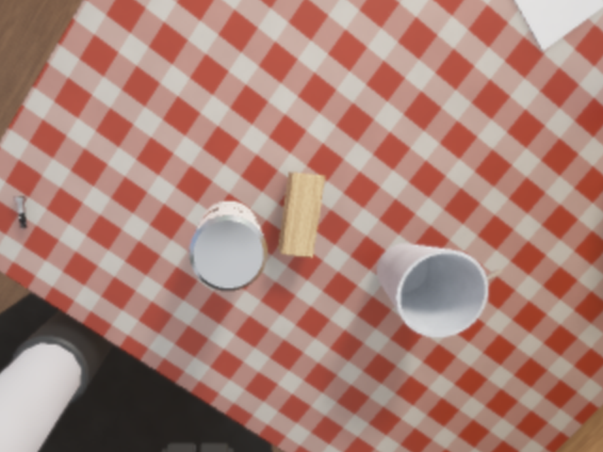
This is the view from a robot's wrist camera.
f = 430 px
Input: Find the distance between the block near (300,213) and the bolt near (21,209).
1) 0.640 meters 2) 0.138 meters 3) 0.297 meters 4) 1.377 meters
Output: 3) 0.297 meters
Input: How far into the scene is the bolt near (21,209), counting from the camera?
1) 1.917 meters 2) 0.192 meters 3) 0.891 meters 4) 0.414 meters
Output: 4) 0.414 meters
Input: Between the spot at pixel (204,127) and the can near (228,247), how far is it?
1) 0.022 meters 2) 0.084 meters 3) 0.163 meters 4) 0.043 meters
Output: 3) 0.163 meters
Input: If I'm looking through this camera, how far away is the cup near (434,287)?
1) 0.863 meters 2) 0.492 meters
Output: 2) 0.492 meters
Input: Between the cup near (434,287) and the spot at pixel (176,407), what's the distance?
1) 0.786 meters 2) 0.448 meters
Output: 1) 0.786 meters
Input: dist the spot at pixel (575,149) to the spot at pixel (12,371)?
1) 0.237 meters 2) 0.629 meters 3) 0.386 meters
Output: 2) 0.629 meters
Input: Report the depth value at the can near (228,247).
1) 0.222 meters 2) 0.347 meters
Output: 2) 0.347 meters
